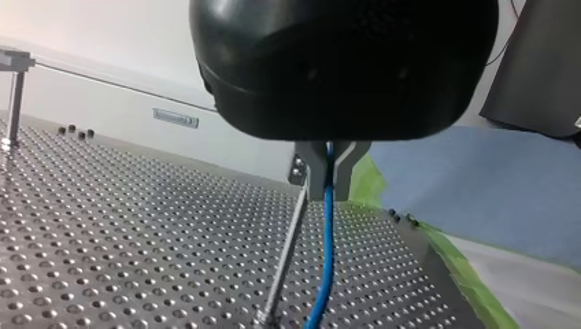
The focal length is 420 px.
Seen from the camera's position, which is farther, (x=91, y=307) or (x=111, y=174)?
(x=111, y=174)

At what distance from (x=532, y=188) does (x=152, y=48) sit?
1.127 meters

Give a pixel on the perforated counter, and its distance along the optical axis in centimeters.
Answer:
(103, 226), 36.9 centimeters

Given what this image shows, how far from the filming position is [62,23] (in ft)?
4.221

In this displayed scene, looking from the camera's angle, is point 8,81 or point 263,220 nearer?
point 263,220

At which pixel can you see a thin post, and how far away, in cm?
[284,254], 28.9 cm

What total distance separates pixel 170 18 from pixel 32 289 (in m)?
1.187

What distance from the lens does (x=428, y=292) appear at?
1.383ft

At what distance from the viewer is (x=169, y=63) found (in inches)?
51.77

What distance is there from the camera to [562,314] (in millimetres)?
491

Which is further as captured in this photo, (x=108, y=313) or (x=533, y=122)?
(x=533, y=122)

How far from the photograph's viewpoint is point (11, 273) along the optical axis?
0.888 feet

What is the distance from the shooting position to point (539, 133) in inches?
44.52

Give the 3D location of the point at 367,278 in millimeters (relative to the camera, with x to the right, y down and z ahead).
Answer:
(72, 101, 414)

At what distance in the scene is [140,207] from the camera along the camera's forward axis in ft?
1.414

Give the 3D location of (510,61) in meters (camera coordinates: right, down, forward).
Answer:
(0.632, -0.342, 1.229)

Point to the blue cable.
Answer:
(328,240)

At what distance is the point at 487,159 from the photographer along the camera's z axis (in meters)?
1.011

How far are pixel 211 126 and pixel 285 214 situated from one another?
2.133 ft

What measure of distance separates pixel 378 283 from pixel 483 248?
315 mm
